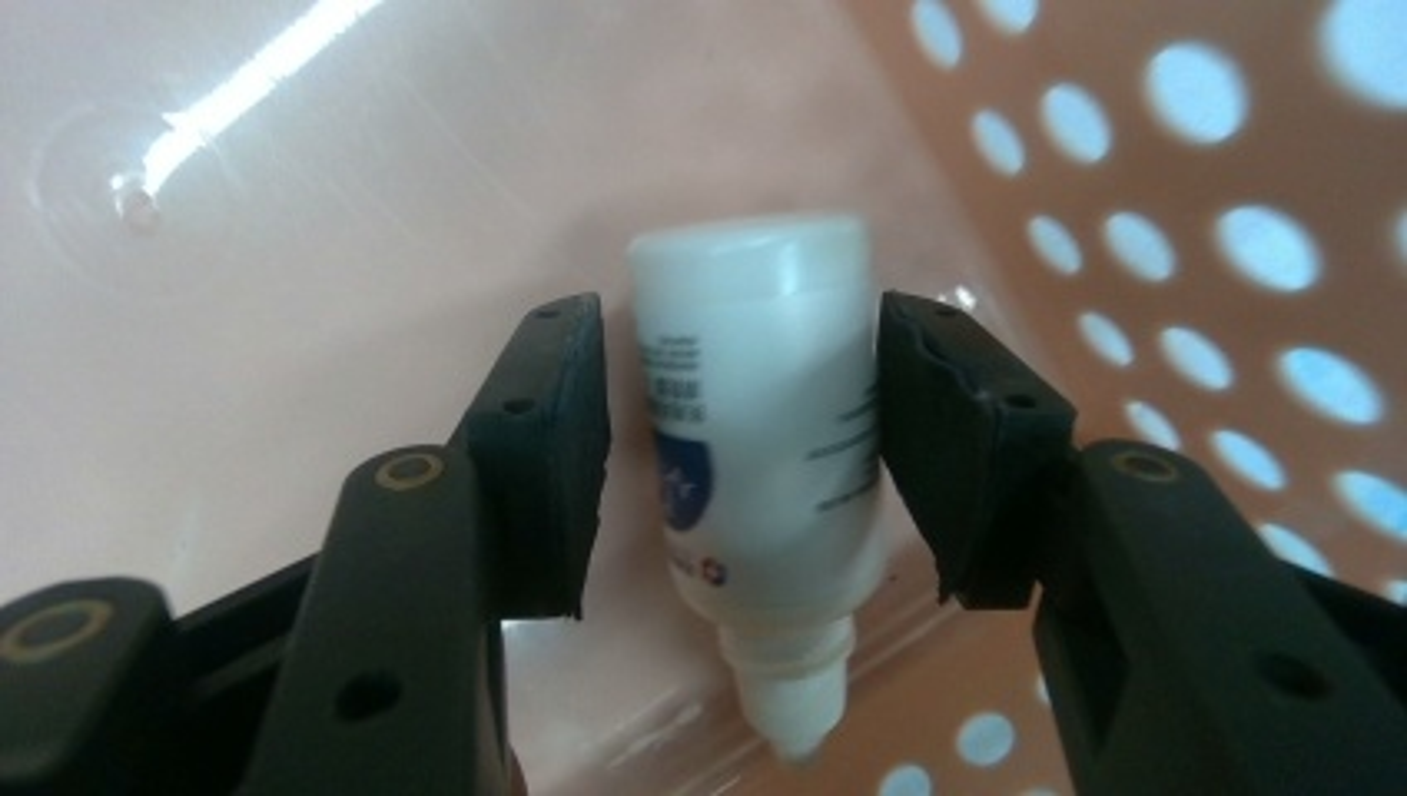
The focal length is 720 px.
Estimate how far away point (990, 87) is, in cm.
8.1
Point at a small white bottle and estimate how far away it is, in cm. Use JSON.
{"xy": [754, 286], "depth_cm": 8.7}
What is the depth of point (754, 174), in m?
0.106
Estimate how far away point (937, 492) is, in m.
0.086
